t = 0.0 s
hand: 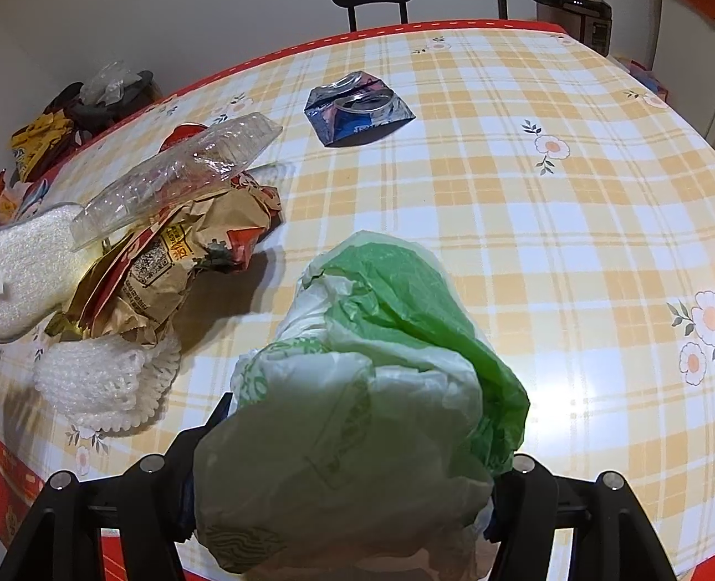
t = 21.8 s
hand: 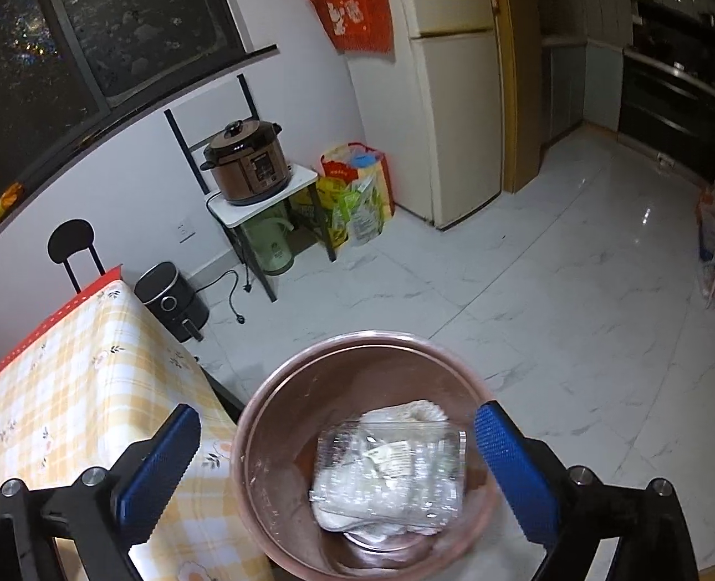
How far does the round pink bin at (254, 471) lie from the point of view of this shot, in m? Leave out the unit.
0.296
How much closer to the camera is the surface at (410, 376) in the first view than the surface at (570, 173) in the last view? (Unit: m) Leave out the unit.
1.643
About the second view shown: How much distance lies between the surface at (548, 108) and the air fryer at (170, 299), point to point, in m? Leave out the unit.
2.385
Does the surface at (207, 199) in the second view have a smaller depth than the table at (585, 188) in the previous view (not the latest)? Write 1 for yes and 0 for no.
0
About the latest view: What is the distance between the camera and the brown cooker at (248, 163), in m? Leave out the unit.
1.051
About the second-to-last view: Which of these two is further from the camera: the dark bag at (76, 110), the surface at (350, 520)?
dark bag at (76, 110)
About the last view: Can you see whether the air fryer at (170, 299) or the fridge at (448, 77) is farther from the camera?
air fryer
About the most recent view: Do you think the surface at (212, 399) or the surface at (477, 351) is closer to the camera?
surface at (212, 399)
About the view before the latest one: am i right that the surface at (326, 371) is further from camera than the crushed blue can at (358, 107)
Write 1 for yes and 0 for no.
0
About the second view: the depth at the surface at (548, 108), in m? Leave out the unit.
1.712
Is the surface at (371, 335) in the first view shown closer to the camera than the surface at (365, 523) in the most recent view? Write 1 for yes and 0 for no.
1
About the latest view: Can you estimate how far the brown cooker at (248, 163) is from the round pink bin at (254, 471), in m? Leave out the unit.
1.007
